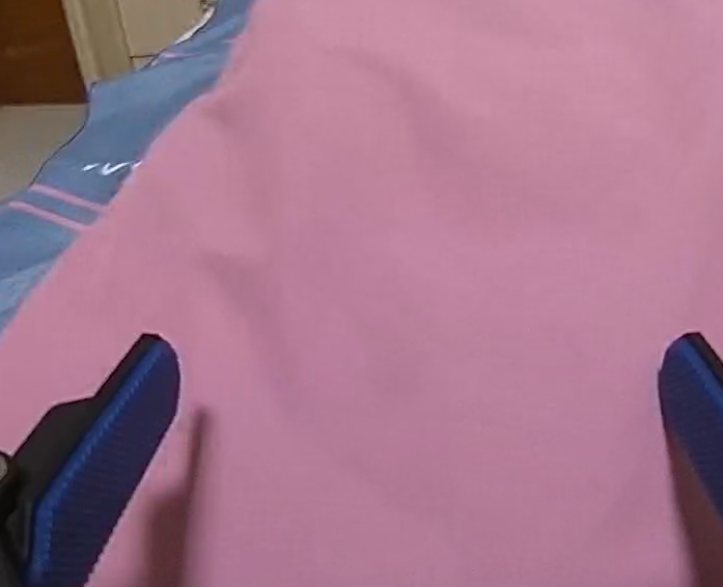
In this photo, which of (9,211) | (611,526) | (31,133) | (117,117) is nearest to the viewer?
(611,526)

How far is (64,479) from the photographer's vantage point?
0.079 m

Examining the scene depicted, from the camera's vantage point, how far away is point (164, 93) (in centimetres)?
49.4

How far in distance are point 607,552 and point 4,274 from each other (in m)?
0.324

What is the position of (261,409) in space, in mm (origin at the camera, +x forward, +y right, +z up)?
(129, -20, -24)

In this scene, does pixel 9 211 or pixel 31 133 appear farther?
pixel 31 133

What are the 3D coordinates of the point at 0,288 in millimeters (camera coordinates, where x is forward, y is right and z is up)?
(304, -193, -6)

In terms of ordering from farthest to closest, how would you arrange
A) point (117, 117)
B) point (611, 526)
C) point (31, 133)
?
point (31, 133)
point (117, 117)
point (611, 526)

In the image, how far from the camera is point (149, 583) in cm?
11.1

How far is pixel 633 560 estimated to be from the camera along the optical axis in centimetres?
10.0

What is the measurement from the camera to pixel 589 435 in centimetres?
11.4

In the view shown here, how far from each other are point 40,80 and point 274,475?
1.905 meters

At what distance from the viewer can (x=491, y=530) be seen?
0.108 m

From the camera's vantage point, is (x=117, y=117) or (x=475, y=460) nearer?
(x=475, y=460)

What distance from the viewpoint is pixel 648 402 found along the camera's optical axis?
11.5 centimetres

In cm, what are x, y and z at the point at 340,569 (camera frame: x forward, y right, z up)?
(10.9, -0.5, -5.1)

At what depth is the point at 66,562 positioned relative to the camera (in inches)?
2.94

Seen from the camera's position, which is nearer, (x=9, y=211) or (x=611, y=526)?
(x=611, y=526)

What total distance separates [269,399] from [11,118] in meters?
1.930

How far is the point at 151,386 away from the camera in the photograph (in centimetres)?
10.8

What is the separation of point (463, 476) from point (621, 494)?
0.097ft

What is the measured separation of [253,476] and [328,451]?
0.61 inches

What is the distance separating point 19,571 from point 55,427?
0.029 meters
